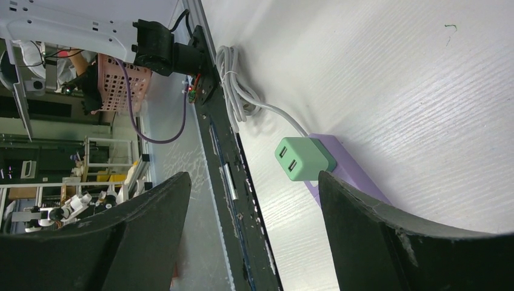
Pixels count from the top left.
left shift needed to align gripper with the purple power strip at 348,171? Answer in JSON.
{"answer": false}
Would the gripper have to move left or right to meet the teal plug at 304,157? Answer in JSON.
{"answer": "right"}
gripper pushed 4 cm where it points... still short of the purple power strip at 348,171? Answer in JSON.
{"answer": true}
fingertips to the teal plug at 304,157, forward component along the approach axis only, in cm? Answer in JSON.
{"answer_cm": 6.0}
